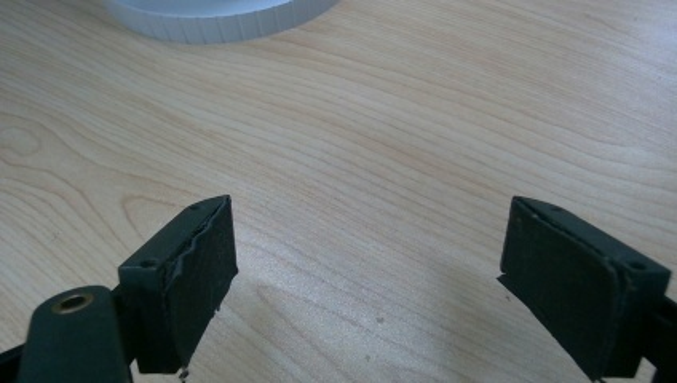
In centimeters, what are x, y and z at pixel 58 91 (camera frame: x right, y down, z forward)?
(-13.8, -4.9, 17.0)

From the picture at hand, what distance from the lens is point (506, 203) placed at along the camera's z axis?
5.30 inches

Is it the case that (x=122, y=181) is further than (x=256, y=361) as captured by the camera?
Yes

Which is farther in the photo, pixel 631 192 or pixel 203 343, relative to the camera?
pixel 631 192

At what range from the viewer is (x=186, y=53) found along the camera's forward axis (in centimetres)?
18.6

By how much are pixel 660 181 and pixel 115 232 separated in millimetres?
215

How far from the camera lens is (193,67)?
0.588ft

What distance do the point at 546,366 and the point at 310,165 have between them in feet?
0.349

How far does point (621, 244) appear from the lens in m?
0.067

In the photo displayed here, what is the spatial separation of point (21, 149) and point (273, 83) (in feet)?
0.373

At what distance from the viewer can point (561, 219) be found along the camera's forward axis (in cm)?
7.7

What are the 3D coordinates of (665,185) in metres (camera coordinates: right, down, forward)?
(0.131, -0.002, 0.138)

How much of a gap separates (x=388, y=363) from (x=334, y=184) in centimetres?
6.7

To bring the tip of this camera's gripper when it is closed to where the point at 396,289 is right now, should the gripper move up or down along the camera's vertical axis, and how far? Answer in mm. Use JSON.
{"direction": "down", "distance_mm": 27}

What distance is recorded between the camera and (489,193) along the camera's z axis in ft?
0.449

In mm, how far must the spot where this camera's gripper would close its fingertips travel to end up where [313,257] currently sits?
27

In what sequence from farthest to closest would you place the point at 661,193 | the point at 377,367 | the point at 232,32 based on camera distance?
the point at 232,32, the point at 661,193, the point at 377,367

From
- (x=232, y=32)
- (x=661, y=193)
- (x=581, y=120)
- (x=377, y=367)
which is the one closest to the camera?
(x=377, y=367)

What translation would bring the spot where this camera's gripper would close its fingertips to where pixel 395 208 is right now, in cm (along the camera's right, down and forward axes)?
(1.3, 0.0, 2.1)

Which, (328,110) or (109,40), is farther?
(109,40)

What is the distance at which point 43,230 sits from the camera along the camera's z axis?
129 millimetres

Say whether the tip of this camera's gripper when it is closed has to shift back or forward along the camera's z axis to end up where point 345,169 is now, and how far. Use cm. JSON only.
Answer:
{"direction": "forward", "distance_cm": 3.1}

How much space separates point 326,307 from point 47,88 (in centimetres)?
17.6

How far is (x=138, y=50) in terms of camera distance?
0.187 m

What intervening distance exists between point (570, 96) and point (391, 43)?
0.092 meters

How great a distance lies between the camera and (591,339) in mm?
67

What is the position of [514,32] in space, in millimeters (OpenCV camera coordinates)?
(99, -89, 194)
